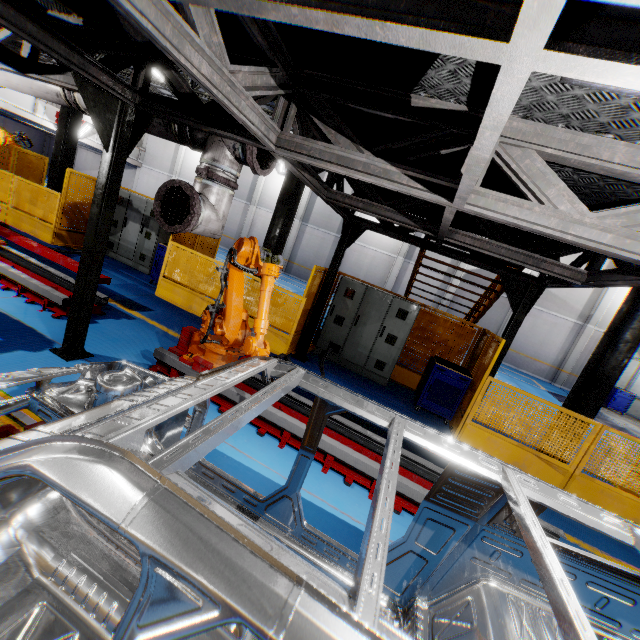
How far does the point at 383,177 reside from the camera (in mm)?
3109

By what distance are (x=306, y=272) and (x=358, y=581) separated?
23.9 meters

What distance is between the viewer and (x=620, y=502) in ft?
18.8

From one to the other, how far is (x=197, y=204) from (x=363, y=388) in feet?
17.7

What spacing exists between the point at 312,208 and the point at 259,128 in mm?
21603

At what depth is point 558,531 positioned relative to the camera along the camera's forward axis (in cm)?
404

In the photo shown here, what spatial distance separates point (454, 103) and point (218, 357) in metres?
4.08

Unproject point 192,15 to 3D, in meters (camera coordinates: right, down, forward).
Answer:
(-0.80, -1.92, 2.02)

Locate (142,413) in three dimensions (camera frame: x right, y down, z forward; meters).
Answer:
(-0.67, 0.36, 1.22)

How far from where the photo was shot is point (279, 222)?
821 cm

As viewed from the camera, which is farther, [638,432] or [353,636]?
[638,432]

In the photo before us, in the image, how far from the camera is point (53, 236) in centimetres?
941

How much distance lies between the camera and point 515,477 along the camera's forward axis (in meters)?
1.70

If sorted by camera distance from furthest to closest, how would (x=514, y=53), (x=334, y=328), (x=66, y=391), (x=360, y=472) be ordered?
(x=334, y=328), (x=360, y=472), (x=66, y=391), (x=514, y=53)

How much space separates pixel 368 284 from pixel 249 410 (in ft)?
25.0

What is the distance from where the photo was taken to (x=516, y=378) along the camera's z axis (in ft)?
55.9

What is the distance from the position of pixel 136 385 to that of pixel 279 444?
2232mm

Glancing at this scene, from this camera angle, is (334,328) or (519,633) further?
(334,328)

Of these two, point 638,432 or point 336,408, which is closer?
point 336,408

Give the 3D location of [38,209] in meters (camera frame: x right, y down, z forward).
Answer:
(-8.36, -3.28, 9.50)

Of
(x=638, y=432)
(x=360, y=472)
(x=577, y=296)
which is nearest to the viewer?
(x=360, y=472)

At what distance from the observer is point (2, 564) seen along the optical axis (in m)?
1.76

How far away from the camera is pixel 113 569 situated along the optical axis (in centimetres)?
186
